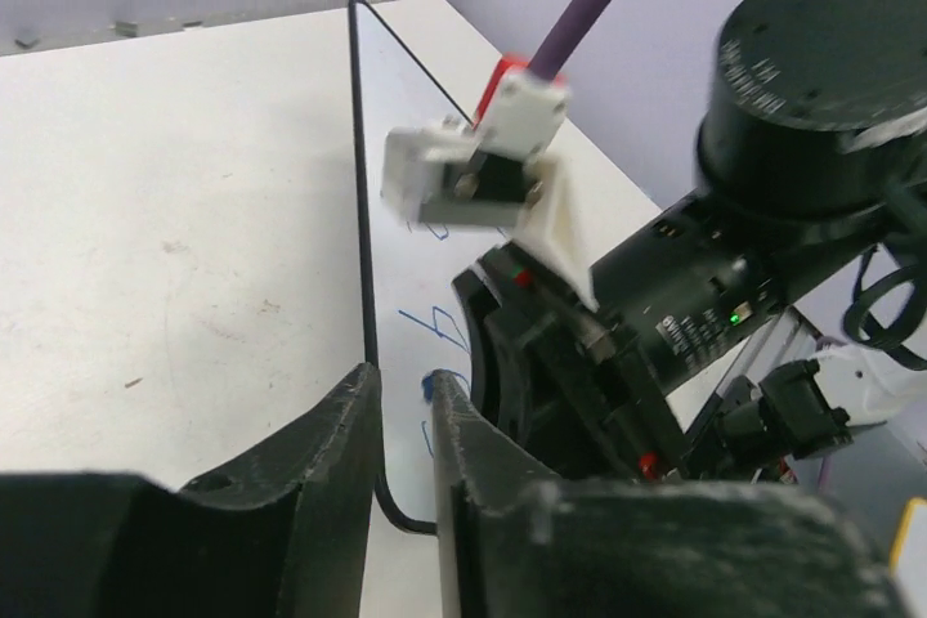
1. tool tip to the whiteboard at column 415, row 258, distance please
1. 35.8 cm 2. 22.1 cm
2
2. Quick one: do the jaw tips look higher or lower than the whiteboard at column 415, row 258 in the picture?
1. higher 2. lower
2
